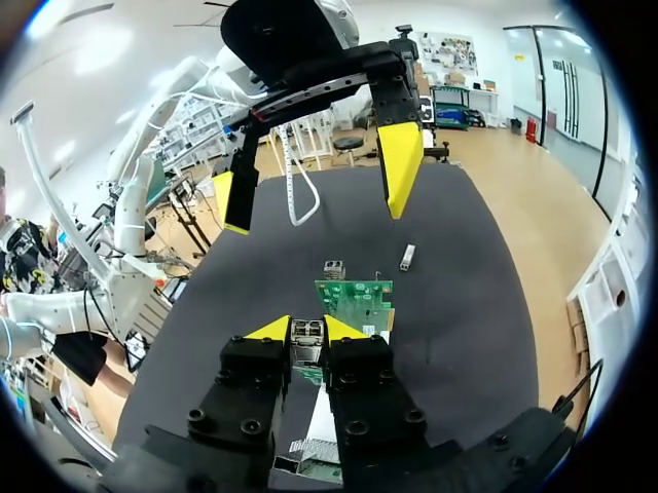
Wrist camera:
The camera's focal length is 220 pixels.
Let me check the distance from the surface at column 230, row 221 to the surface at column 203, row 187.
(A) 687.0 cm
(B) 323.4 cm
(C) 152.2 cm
B
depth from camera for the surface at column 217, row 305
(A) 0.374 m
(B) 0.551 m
A
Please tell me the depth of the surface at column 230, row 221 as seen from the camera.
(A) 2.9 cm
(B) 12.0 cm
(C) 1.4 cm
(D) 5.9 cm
B
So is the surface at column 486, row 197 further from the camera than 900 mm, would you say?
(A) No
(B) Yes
B
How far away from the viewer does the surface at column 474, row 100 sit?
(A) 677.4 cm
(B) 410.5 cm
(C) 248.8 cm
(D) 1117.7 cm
C
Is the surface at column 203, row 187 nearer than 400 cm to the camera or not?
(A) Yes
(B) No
A
